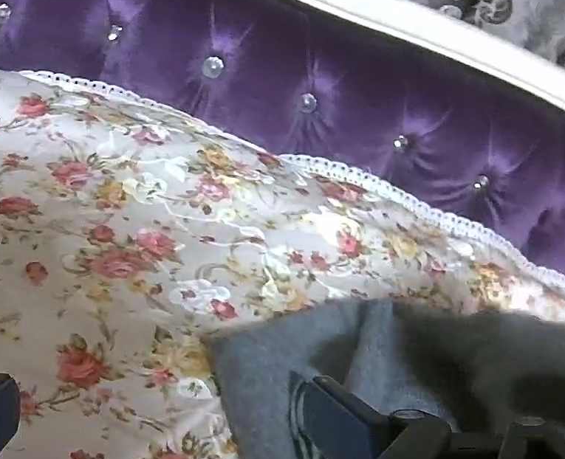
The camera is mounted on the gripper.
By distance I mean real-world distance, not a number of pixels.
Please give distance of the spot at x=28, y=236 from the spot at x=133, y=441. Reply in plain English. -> About 0.121 metres, straight-line.
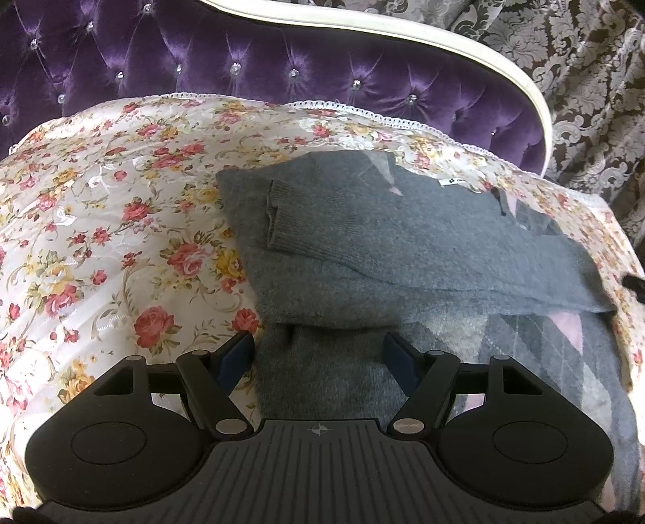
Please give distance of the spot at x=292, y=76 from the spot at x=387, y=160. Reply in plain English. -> About 0.224 metres, straight-line.
